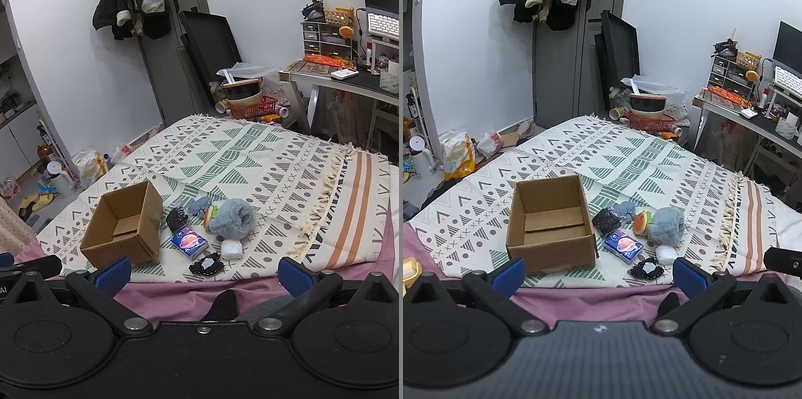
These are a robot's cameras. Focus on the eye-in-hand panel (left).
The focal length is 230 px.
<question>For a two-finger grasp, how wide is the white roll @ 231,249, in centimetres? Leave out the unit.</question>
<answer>4.3</answer>
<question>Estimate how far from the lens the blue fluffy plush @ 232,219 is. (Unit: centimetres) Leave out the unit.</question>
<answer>44.2</answer>
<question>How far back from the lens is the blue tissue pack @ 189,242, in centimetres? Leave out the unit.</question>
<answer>48.4</answer>
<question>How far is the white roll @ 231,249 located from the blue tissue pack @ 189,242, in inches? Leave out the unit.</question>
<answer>3.7</answer>
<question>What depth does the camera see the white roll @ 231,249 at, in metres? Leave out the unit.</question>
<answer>0.449</answer>
